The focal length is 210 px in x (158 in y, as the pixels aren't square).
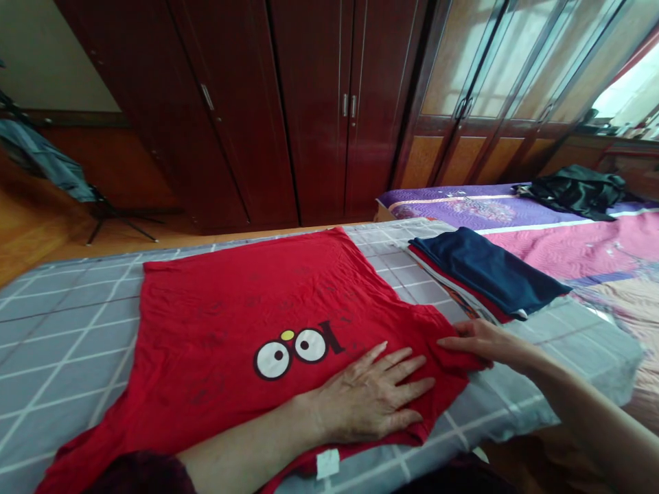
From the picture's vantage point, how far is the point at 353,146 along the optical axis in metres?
1.369

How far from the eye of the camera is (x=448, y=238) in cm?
49.1

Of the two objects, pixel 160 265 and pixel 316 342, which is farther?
pixel 160 265

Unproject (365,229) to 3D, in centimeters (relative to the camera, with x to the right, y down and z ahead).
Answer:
(10.7, -6.6, 60.7)

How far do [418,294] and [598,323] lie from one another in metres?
0.308

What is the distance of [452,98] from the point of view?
120.3 cm

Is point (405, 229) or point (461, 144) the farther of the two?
point (461, 144)

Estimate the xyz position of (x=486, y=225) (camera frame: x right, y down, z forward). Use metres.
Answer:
(0.760, -0.138, 0.952)

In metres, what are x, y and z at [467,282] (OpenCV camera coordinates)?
(0.265, 0.090, 0.383)

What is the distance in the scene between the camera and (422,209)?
106.7cm

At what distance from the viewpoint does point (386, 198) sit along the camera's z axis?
1244mm

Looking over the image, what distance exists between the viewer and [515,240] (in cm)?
83.3

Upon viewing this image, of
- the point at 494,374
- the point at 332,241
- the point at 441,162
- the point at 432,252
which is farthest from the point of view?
the point at 441,162

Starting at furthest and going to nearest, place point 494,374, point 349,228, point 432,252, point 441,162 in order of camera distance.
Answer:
point 441,162 > point 349,228 > point 432,252 > point 494,374

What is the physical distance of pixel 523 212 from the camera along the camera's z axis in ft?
3.452

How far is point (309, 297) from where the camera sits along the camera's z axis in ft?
1.319

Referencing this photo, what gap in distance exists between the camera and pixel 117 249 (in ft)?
5.948

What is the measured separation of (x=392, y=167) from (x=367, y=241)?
126.9 centimetres

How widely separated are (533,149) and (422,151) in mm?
948

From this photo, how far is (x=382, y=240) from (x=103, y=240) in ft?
7.001

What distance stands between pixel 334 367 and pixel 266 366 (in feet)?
0.303

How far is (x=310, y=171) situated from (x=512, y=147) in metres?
1.579
